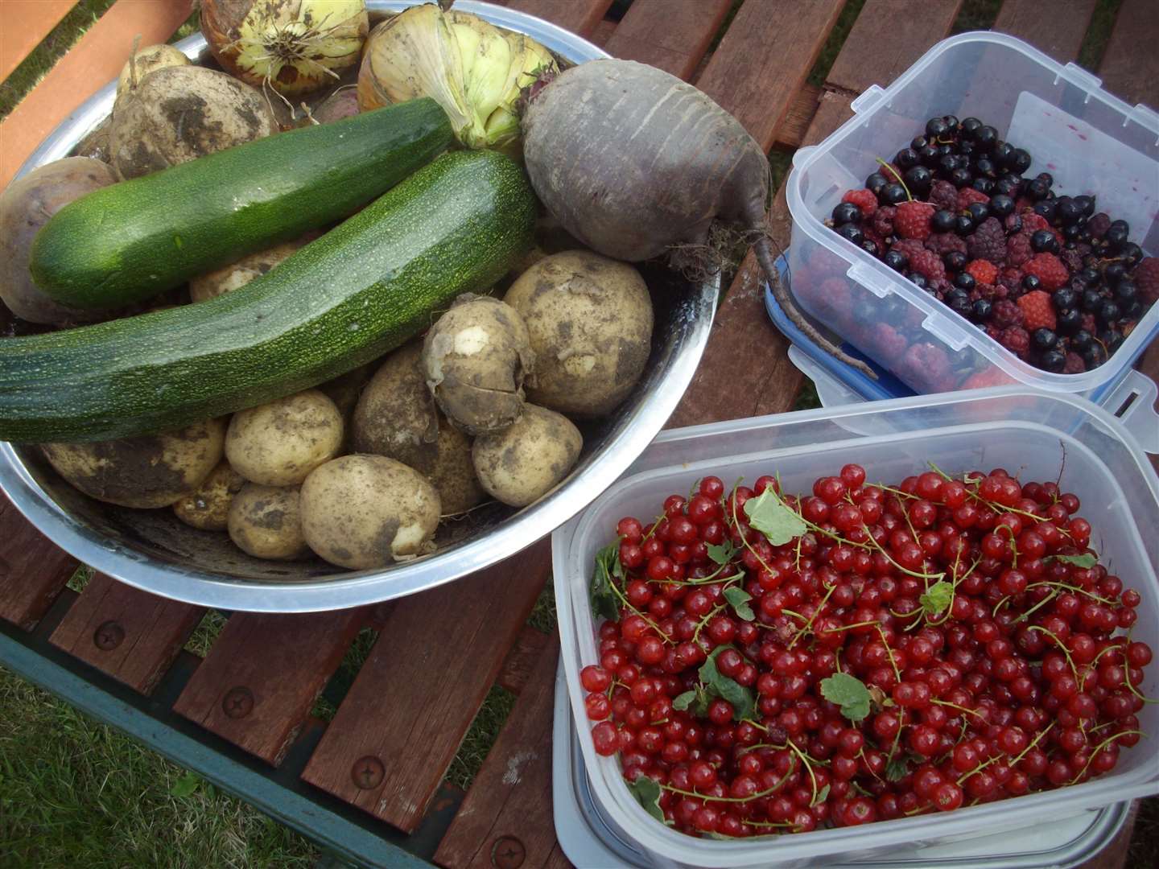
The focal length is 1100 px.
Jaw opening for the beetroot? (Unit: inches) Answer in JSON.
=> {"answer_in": 4}
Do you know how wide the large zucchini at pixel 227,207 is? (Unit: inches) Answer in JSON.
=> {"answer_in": 2}
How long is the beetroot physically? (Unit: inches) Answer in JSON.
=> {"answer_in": 8}
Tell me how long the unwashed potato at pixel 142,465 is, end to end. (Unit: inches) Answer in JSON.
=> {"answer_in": 3}
